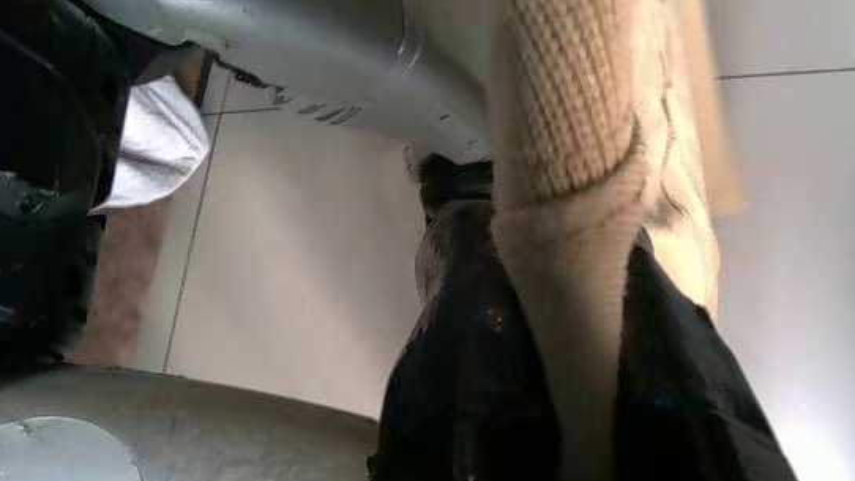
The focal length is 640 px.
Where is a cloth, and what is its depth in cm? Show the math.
Pixel: (164, 139)
Endpoints: (145, 204), (179, 88)
Apparent span = √((179 - 145)² + (204 - 88)²) = 121 px
Real span ≈ 16.5 cm
Distance = focal length × real span / apparent span = 640 × 16.5 / 121 = 87.3 cm
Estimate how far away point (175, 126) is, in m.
0.858
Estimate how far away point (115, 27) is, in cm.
24.4
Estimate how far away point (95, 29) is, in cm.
23.6
